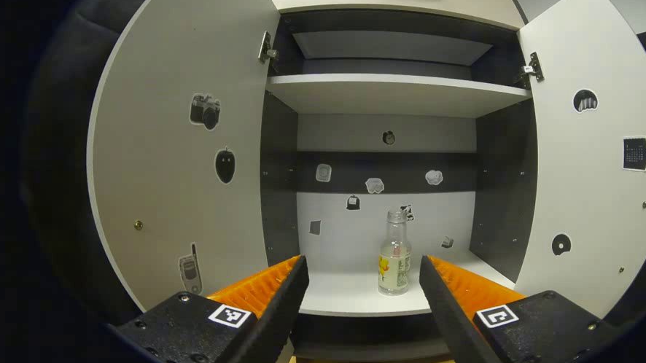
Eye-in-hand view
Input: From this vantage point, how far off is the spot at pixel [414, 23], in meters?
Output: Around 0.308 meters.
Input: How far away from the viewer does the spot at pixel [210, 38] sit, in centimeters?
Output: Around 16.5 centimeters.
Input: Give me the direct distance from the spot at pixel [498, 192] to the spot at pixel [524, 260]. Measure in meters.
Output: Around 0.189 meters.
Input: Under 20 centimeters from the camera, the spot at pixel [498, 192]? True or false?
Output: False.
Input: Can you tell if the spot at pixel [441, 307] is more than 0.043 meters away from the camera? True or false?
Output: True.
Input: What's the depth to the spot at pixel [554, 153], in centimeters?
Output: Around 21.2 centimeters.
